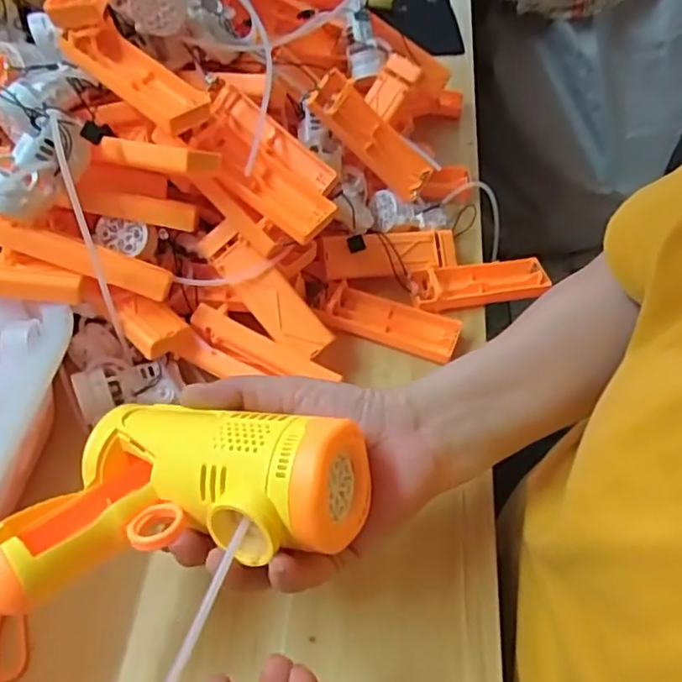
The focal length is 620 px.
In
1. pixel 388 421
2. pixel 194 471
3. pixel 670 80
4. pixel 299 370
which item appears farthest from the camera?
pixel 670 80

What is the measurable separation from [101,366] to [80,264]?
7.2 centimetres

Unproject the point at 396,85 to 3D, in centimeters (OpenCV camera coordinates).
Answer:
(4.5, -20.9, 50.9)

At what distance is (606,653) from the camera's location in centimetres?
25.1

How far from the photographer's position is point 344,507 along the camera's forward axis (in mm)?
277

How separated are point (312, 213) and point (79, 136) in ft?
0.48

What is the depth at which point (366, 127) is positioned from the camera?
0.47 m

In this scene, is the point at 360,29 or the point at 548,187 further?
the point at 548,187

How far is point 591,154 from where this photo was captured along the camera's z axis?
4.135 ft

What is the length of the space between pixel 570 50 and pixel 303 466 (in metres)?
1.13

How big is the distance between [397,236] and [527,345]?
0.550 ft

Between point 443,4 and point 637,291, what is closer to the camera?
point 637,291

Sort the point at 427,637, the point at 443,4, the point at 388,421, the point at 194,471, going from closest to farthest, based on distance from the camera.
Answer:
the point at 194,471 < the point at 388,421 < the point at 427,637 < the point at 443,4

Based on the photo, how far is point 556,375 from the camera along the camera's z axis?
34.0 centimetres

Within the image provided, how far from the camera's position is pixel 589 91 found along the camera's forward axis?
3.868 ft

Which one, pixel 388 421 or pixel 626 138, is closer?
pixel 388 421

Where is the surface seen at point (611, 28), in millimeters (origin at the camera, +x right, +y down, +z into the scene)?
(489, -565, 1125)

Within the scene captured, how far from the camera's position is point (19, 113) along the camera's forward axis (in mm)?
364

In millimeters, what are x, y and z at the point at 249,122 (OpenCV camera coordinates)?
(-64, -154, 439)

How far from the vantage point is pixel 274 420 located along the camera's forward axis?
276 millimetres

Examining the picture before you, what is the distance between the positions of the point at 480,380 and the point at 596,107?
108.3 cm

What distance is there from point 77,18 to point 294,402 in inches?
11.11

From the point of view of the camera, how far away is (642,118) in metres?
1.26
